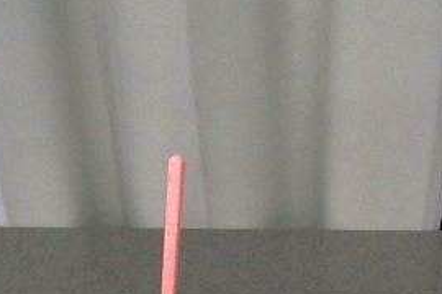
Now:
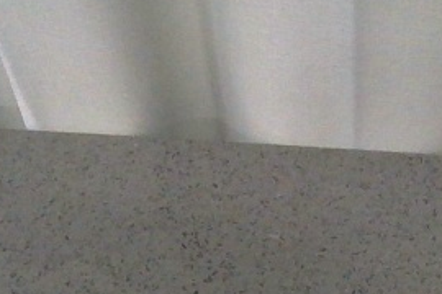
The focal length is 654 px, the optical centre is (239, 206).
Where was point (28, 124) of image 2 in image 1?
[1, 222]
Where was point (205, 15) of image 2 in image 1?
[118, 152]
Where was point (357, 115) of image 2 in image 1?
[207, 205]
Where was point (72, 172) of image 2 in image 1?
[34, 245]
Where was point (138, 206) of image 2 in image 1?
[77, 259]
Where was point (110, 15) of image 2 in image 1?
[63, 150]
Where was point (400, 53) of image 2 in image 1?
[227, 167]
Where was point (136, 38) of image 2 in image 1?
[77, 165]
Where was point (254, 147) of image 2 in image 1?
[147, 232]
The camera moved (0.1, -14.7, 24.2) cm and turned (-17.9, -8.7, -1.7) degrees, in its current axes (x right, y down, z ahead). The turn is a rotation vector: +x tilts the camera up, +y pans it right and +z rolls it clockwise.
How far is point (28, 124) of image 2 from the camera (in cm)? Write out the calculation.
Match in image 1: (1, 222)
Lens distortion: small
With the camera's turn undone = (1, 222) rotated by (17.9, 8.7, 1.7) degrees = (104, 10)
Shift in y = 10 - 124 = -114 px
Pixels from centre = 10 - 206 = -196 px
Depth = (focal length · move down - pixels from centre · move ahead) / shift = (654 · (-14.7) - (-196) · 24.2) / (-114) = (-9613.8 - (-4743.2)) / (-114) = -4870.6 / (-114) = 42.7 cm
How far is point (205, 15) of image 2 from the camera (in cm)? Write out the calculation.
Match in image 1: (118, 152)
Lens distortion: small
With the camera's turn undone = (118, 152) rotated by (17.9, 8.7, 1.7) degrees = (219, -66)
Shift in y = -66 - 15 = -81 px
Pixels from centre = -66 - 206 = -272 px
Depth = (focal length · move down - pixels from centre · move ahead) / shift = (654 · (-14.7) - (-272) · 24.2) / (-81) = (-9613.8 - (-6582.4)) / (-81) = -3031.4 / (-81) = 37.4 cm
